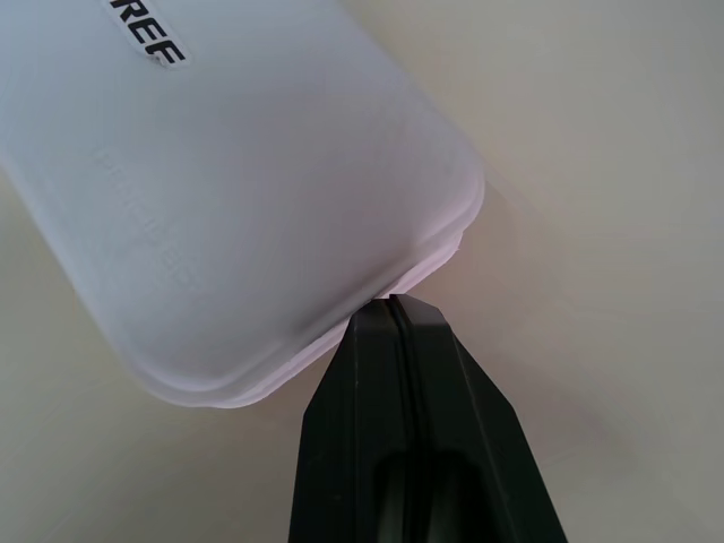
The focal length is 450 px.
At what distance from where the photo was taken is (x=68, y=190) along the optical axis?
3.67 inches

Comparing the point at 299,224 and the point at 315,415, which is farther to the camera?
the point at 299,224

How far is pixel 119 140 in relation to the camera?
0.10 m

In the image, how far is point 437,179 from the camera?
0.10m

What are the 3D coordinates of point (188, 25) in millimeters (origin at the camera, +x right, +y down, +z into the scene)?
(-41, -61, 108)

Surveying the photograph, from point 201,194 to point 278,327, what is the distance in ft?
0.11

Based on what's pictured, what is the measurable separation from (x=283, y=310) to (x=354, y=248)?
0.02m

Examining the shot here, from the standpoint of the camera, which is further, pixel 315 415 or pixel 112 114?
pixel 112 114

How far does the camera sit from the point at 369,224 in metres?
0.09

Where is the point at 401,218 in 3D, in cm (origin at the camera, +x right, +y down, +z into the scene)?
(0.9, -1.1, 9.2)

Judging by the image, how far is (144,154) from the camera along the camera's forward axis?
9.6 centimetres

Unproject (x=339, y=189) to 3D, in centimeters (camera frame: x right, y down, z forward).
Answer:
(-0.3, -1.7, 9.4)

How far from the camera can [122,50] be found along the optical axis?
10.5cm

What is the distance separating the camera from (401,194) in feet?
0.31

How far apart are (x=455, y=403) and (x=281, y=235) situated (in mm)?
47

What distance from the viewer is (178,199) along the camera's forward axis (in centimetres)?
9.2

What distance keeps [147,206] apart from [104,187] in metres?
0.01

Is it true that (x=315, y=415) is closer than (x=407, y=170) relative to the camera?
Yes

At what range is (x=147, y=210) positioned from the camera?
0.09 metres

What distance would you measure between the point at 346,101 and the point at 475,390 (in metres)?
0.07

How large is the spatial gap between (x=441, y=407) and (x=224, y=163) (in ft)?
0.22
